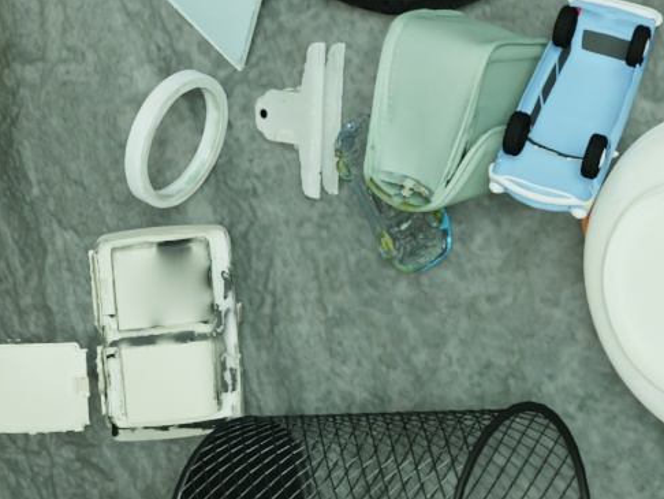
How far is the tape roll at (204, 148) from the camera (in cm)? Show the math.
Edge pixels: (204, 73), (148, 204)
Real span ~ 9.4 cm
Span in pixels = sqrt((204 - 148)**2 + (204 - 73)**2) = 142 px
Focal length ~ 1250 px
Depth = focal length * real span / span in pixels = 1250 * 9.4 / 142 = 82.7 cm
